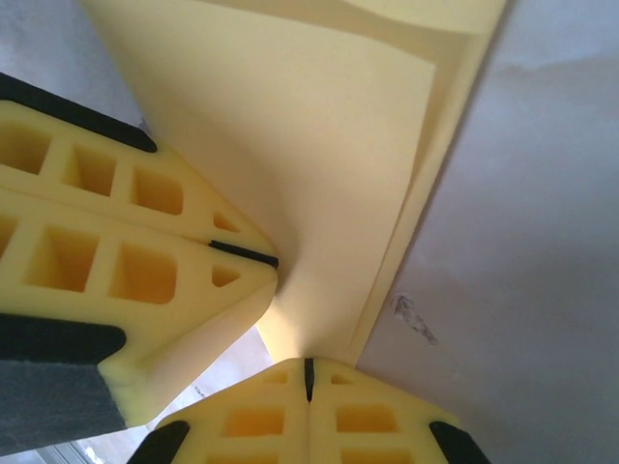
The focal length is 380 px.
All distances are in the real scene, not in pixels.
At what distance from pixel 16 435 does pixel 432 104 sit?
88mm

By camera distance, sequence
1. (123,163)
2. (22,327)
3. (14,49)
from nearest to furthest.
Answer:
(22,327) → (123,163) → (14,49)

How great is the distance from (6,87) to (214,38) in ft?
0.129

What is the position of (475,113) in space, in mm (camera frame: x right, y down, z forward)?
(25, -19, 57)

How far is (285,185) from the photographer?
0.264 ft

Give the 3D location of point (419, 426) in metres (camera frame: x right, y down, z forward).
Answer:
(0.018, 0.031, 0.062)

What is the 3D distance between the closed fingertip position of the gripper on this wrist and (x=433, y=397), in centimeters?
3.0

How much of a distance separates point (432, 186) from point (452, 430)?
4.0 cm

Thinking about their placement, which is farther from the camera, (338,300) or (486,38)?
(338,300)

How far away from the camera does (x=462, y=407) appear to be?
7.4 centimetres

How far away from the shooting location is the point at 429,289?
2.76 inches

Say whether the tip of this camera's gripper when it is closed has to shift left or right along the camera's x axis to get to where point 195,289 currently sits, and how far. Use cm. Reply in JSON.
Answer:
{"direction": "left", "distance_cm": 2.1}

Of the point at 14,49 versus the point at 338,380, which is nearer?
the point at 338,380

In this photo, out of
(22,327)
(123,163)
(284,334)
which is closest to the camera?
(22,327)

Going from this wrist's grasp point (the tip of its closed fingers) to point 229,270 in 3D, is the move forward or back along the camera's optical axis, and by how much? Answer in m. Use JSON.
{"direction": "back", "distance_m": 0.019}

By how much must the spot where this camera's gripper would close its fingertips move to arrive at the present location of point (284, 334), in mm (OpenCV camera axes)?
(-7, -11, 1)

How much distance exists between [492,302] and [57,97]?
89 mm

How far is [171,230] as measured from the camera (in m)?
0.071

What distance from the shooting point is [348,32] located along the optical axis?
64 millimetres

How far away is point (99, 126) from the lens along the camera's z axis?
0.075 m

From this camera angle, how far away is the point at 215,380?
0.119 metres

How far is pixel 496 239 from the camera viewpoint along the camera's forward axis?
0.061 meters

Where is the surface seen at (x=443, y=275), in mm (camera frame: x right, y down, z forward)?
(24, 7, 68)

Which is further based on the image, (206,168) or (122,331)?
(206,168)

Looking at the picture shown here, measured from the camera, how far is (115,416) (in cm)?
6.6

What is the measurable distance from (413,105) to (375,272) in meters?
0.031

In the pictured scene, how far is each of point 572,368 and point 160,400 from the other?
7.0cm
